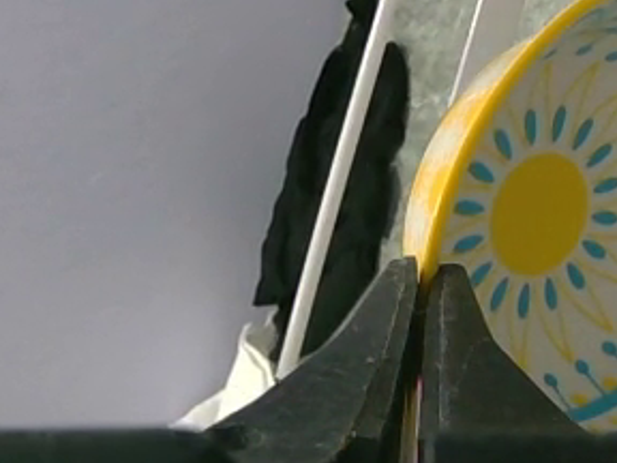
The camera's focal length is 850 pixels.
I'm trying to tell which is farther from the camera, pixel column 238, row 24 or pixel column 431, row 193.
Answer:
pixel column 238, row 24
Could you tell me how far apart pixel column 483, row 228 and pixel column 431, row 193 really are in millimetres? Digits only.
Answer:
37
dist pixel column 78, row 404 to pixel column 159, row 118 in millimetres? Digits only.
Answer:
287
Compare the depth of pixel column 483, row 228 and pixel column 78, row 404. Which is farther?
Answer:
pixel column 78, row 404
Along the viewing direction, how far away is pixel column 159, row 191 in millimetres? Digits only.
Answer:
790
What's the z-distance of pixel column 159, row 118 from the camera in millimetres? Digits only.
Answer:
765
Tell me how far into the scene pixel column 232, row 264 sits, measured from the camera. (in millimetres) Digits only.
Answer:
832
